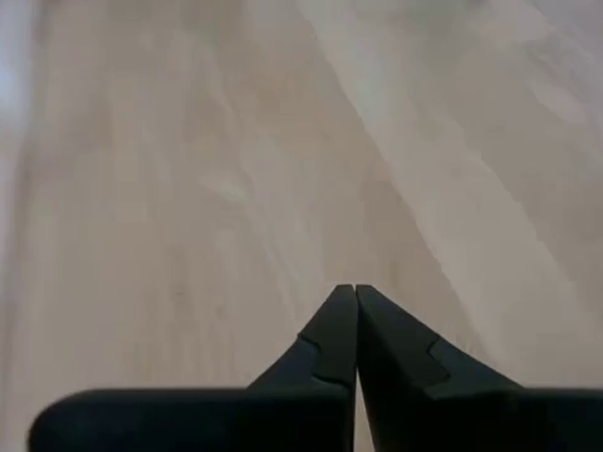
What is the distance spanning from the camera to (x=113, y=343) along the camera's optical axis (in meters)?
0.17

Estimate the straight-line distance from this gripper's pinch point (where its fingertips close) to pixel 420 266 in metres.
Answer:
0.07

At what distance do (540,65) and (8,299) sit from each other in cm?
29.9

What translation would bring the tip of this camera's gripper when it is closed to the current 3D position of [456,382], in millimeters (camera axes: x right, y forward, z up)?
(7, -52, -3)

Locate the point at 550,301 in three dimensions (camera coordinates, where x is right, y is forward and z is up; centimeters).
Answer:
(10.1, 15.9, -3.1)

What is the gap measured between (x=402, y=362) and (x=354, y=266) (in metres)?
0.11

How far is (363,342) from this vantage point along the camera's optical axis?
0.08 meters

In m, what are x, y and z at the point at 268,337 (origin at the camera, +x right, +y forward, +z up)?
(-0.013, 0.164, -0.045)

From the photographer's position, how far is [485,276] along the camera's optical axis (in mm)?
167

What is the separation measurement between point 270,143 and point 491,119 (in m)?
0.12

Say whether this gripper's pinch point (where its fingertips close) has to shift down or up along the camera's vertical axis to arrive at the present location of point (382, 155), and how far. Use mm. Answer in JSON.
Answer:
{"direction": "up", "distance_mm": 55}

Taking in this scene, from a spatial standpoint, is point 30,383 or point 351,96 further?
point 351,96

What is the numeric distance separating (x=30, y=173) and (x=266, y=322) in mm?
157

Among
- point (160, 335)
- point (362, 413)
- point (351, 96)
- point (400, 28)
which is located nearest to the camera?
point (362, 413)

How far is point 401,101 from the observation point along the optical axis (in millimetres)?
224

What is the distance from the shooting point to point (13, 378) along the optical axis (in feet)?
0.54

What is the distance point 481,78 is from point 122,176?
205 millimetres

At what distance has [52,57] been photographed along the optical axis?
275mm

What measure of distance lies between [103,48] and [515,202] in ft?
0.89

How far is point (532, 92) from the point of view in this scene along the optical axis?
0.22 meters

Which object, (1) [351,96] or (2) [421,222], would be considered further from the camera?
(1) [351,96]

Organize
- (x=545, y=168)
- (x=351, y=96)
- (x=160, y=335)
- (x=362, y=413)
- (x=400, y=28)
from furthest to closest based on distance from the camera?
(x=400, y=28)
(x=351, y=96)
(x=545, y=168)
(x=160, y=335)
(x=362, y=413)

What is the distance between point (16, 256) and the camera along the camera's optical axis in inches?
7.70

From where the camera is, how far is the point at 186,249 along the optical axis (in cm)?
18.9

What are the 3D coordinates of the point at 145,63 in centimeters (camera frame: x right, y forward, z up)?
(-10.0, 26.3, 10.4)

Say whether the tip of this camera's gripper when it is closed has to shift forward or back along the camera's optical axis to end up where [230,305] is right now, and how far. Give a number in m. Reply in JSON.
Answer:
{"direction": "forward", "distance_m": 0.064}

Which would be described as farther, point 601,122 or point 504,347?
point 601,122
